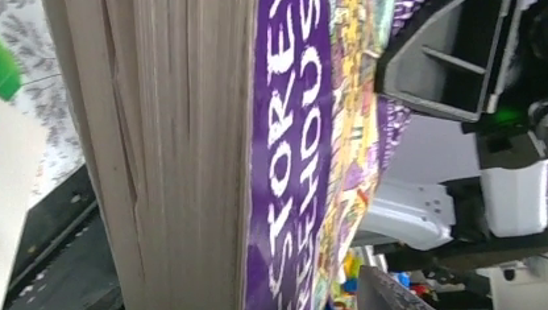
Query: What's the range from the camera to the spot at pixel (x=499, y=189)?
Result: 515 mm.
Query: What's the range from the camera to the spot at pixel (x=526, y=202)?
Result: 527 mm.
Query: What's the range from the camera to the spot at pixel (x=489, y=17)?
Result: 272 mm.
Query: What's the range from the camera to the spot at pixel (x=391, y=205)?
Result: 578 mm.
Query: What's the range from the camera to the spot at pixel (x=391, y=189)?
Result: 587 mm.
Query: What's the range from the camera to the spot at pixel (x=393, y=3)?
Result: 219 mm.
